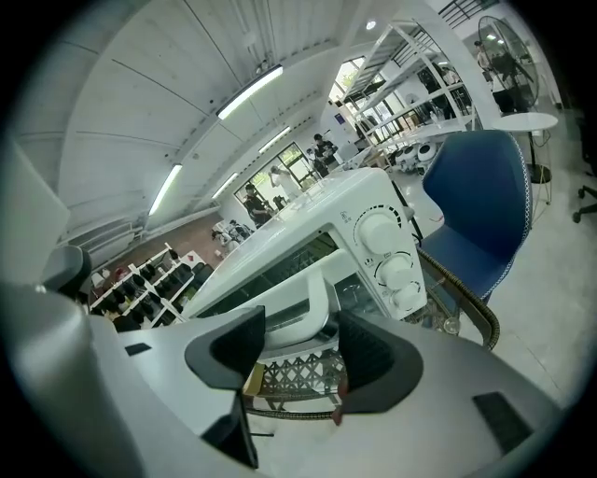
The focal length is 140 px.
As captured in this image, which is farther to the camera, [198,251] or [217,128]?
[198,251]

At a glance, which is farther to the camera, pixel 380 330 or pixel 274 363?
pixel 274 363

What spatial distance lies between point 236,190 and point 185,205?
1.837 metres

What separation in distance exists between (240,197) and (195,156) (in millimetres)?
2440

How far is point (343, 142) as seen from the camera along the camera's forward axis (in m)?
4.567

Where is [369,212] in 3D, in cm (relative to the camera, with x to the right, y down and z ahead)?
(6.4, -2.5, 12.3)

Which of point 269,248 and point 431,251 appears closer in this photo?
point 269,248

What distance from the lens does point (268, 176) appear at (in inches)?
179.80

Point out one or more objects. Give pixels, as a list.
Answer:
- white handle [318,306]

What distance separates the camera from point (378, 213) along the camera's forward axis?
0.123 metres

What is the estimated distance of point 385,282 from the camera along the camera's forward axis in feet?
0.492

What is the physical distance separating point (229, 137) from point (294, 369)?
13.258 ft

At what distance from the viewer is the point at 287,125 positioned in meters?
3.613

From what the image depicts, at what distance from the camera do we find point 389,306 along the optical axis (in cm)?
18.2

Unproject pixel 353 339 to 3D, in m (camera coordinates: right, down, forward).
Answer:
(0.029, 0.057, 0.067)

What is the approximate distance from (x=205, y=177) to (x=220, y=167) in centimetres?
54.8

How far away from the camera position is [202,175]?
10.709 ft

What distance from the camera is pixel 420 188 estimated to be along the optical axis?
1.569m
